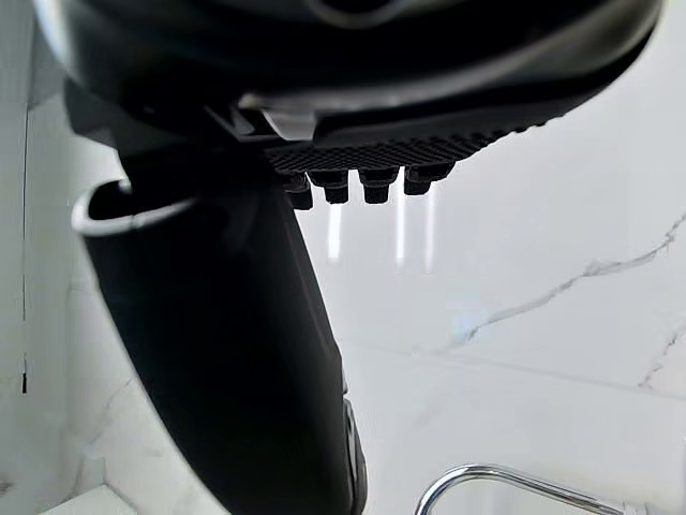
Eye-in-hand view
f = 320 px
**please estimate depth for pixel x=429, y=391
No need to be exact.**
About 55 cm.

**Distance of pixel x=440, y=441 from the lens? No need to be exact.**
About 54 cm.

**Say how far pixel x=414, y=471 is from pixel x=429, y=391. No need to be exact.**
About 15 cm.

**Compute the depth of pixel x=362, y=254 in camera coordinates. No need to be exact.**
About 62 cm.

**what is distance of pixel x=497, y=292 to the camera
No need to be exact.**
About 49 cm.

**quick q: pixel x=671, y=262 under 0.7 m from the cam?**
Yes.

